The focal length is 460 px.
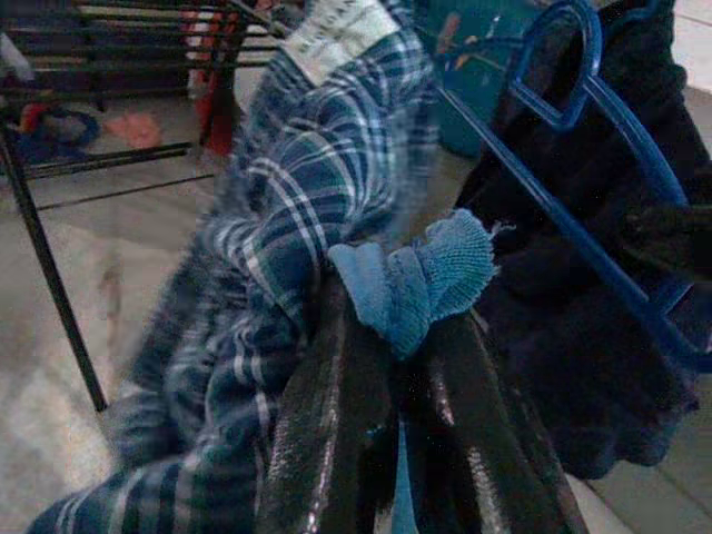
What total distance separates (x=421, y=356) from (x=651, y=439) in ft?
1.260

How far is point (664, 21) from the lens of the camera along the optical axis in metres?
0.349

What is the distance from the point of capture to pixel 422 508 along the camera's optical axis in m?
0.065

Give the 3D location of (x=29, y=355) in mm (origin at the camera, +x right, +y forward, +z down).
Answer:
(-612, 822, 165)

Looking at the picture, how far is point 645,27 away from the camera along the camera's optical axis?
1.161ft

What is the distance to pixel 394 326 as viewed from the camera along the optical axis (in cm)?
6.8

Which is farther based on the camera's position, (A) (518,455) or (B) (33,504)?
(B) (33,504)

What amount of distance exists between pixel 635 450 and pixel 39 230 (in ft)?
2.416

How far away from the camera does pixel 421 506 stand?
0.216 ft

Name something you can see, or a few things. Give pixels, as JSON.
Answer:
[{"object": "dark garment", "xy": [579, 335]}]

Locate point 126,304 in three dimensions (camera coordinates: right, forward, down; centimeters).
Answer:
(-49.1, 93.4, 8.0)

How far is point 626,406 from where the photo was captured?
350 mm

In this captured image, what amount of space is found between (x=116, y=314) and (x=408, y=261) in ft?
3.244

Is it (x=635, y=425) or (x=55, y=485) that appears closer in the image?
(x=635, y=425)

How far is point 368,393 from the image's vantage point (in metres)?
0.061

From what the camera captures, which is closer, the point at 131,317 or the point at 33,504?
the point at 33,504

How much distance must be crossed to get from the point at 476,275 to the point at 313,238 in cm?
3.6

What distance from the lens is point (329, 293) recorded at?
0.072m
